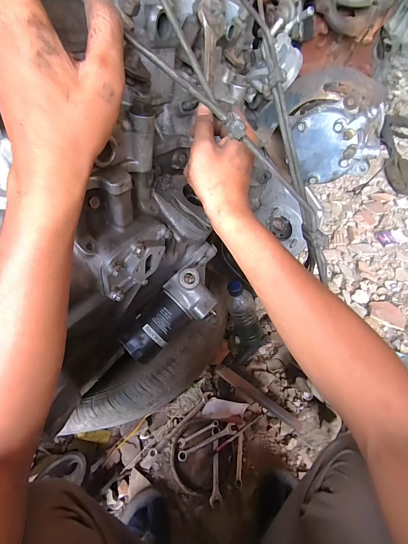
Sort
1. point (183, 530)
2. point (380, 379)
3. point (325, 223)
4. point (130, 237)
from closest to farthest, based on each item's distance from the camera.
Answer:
point (380, 379) → point (130, 237) → point (183, 530) → point (325, 223)

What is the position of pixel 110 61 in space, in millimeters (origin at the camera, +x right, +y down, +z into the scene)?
(-57, -128, 163)

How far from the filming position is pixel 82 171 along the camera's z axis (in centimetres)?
18.9

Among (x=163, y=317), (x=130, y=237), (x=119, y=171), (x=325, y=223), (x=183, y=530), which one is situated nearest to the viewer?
(x=119, y=171)

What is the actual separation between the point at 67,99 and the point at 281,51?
1.303 ft

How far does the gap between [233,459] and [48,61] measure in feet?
2.288

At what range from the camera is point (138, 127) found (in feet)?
0.967

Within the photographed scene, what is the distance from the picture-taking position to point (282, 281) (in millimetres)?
262

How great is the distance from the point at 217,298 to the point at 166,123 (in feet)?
1.296

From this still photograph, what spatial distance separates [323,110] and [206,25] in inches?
8.11

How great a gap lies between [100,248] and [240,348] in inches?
20.47

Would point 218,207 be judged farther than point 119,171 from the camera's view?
No

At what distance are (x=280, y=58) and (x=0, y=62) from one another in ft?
1.318

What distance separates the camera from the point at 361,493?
241mm

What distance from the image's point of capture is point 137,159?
322mm

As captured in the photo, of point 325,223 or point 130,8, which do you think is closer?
point 130,8

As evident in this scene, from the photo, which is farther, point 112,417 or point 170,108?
point 112,417

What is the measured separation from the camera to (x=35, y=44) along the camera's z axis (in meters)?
0.148

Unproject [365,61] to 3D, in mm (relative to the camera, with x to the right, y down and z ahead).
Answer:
(720, -938, 1192)

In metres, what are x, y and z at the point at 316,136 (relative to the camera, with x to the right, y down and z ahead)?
(0.174, -0.209, 0.413)

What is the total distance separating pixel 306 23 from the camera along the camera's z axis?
976 millimetres

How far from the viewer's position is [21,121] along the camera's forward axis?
0.167 metres

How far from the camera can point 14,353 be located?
0.200 meters
